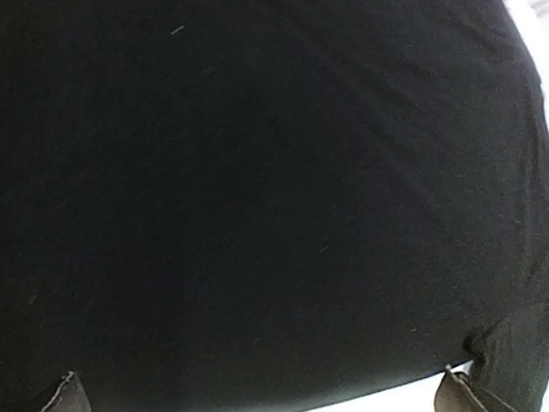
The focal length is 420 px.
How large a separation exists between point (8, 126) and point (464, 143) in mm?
382

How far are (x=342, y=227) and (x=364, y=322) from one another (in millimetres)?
67

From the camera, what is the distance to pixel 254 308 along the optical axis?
0.782 ft

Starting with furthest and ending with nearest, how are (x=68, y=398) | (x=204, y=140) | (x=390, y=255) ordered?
(x=390, y=255) > (x=204, y=140) > (x=68, y=398)

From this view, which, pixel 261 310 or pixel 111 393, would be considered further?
pixel 261 310

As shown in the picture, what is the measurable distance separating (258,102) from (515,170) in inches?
13.58

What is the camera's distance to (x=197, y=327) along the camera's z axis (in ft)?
0.718

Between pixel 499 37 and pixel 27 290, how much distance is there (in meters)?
0.611

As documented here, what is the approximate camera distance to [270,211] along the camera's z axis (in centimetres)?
25.6

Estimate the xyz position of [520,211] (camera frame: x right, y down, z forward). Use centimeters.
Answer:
(28.3, 0.9, 43.3)

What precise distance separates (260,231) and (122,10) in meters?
0.158

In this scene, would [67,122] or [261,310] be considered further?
[261,310]

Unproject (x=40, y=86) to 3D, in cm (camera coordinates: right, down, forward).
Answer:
(-12.3, -6.2, 19.4)

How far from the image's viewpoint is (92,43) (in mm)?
212

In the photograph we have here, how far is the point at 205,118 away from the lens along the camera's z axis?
243 millimetres

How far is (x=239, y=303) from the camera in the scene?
0.234 meters

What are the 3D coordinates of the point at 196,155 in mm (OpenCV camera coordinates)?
(-44, -29, 236)

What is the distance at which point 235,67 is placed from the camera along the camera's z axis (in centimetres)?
26.1

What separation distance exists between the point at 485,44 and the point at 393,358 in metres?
0.407

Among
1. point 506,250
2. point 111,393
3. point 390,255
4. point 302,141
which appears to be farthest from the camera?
point 506,250

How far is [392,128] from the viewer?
330 mm

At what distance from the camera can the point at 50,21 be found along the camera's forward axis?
0.200m
